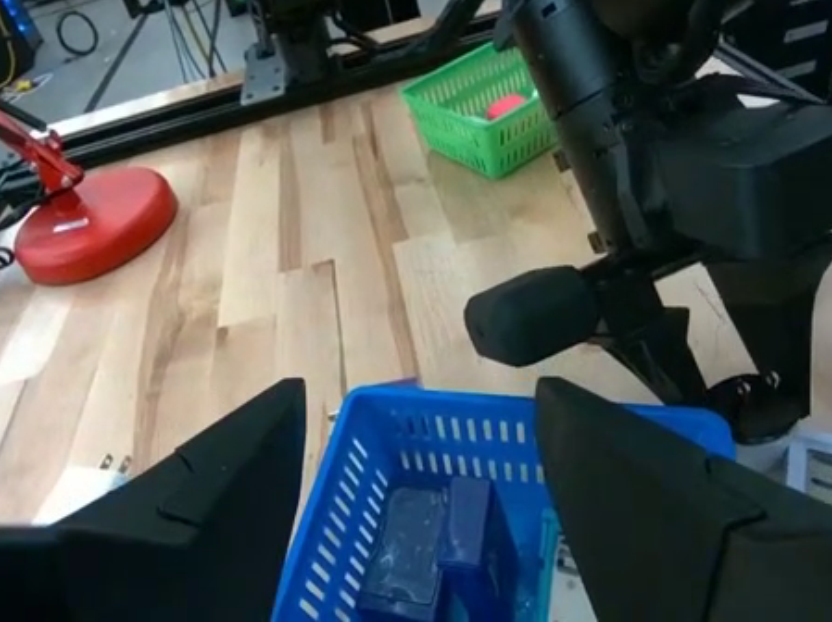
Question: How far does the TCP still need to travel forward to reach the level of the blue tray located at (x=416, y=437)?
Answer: 14.0 cm

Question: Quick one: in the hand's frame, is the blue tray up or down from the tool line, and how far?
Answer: down by 10.1 cm

